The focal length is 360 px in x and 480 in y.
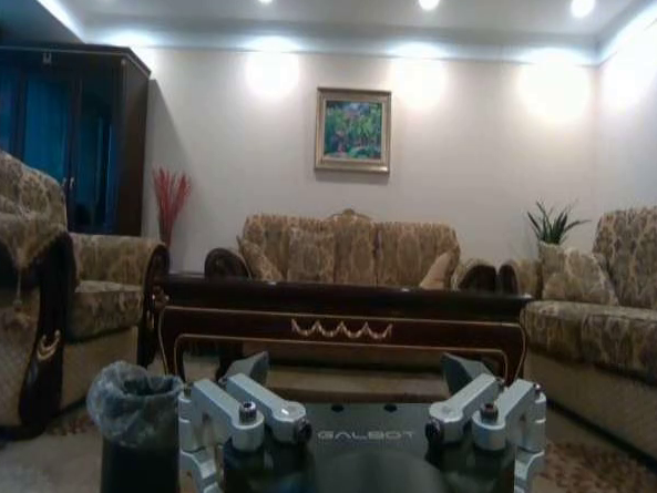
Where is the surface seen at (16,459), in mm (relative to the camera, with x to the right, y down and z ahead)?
(-1141, 583, 1332)

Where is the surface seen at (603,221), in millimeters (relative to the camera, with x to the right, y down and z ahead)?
(1912, -133, 2427)

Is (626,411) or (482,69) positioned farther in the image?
(482,69)

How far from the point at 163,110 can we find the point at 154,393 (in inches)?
126.07

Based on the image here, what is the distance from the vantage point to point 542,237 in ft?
11.138

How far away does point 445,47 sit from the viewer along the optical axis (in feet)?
12.380

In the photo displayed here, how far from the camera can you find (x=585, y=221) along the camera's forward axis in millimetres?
3617

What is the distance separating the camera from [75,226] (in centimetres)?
338.1

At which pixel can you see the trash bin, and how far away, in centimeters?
(134, 418), 102.7 centimeters

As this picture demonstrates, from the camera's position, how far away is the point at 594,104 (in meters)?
3.708

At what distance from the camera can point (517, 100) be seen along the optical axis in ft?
12.238

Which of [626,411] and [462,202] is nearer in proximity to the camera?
[626,411]

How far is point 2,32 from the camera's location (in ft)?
12.405

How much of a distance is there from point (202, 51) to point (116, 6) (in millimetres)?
886

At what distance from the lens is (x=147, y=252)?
2.296 meters

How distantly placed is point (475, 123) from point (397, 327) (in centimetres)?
275.5

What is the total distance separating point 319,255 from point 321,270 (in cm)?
12.0
